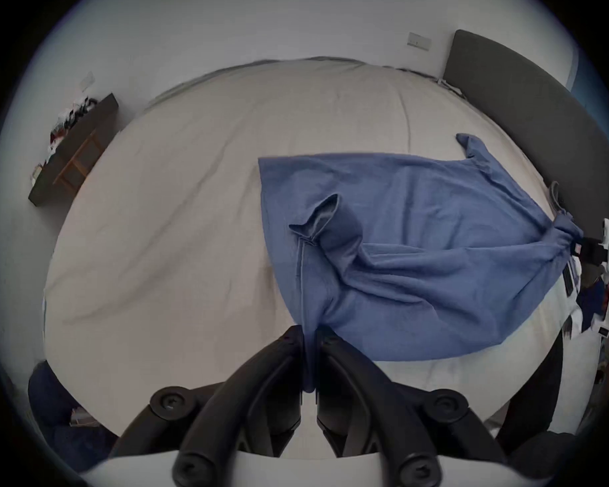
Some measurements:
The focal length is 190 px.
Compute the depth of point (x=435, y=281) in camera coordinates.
About 0.166 meters from the camera.
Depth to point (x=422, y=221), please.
Depth: 0.212 meters.
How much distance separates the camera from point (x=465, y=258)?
Point (x=465, y=258) sits about 0.174 meters away.
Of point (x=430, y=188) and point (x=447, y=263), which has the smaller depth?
That's point (x=447, y=263).
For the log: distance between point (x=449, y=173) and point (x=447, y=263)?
Straight line: 0.196 meters.
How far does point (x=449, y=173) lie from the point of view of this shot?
I'd estimate 0.257 meters.
